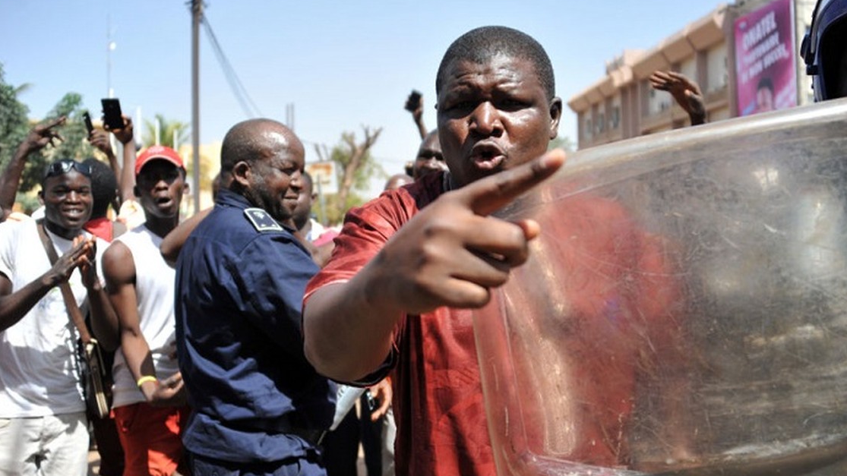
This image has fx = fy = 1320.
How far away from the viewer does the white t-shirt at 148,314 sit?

416 centimetres

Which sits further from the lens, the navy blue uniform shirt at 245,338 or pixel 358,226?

the navy blue uniform shirt at 245,338

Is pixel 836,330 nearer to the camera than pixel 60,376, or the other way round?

pixel 836,330

